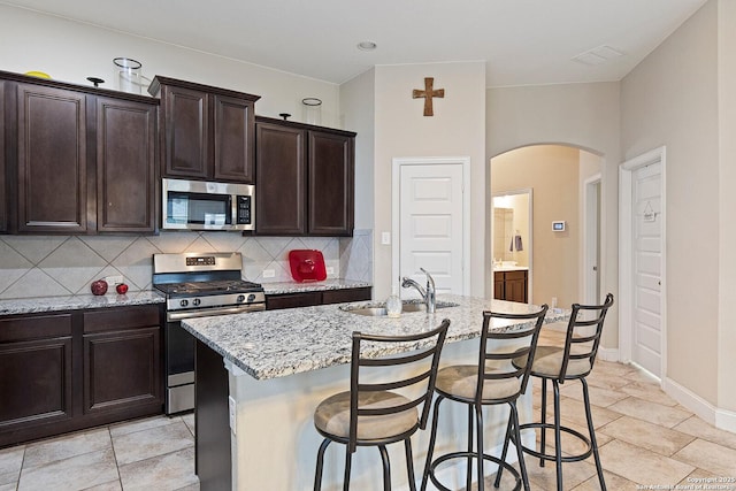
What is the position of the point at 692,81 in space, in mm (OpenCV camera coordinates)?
(2593, -1313, 3494)

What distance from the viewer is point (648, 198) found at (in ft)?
14.4

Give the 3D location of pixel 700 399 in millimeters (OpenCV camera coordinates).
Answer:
(2549, 1180, 3352)

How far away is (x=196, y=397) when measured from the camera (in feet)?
7.38

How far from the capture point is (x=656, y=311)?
4266 millimetres

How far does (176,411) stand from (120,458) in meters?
0.63

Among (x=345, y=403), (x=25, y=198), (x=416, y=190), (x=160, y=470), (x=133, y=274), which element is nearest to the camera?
(x=345, y=403)

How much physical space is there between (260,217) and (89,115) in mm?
1533

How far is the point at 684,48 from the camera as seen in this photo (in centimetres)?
359

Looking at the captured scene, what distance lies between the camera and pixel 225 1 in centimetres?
323

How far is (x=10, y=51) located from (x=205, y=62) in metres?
1.45

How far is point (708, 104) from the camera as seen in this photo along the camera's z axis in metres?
3.29

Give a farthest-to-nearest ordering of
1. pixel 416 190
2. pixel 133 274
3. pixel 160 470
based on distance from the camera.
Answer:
pixel 416 190 → pixel 133 274 → pixel 160 470

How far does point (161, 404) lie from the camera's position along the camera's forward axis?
3305mm

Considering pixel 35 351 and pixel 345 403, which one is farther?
pixel 35 351

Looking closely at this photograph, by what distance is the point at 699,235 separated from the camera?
340 cm

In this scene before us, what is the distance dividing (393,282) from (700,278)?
8.30ft

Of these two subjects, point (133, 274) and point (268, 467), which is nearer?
point (268, 467)

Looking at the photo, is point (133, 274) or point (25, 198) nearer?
point (25, 198)

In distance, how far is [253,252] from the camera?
437 centimetres

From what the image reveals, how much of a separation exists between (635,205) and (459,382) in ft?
12.3

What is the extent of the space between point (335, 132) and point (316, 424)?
3.48 meters

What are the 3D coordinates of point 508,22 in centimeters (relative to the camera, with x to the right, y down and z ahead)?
(115, -182, 356)
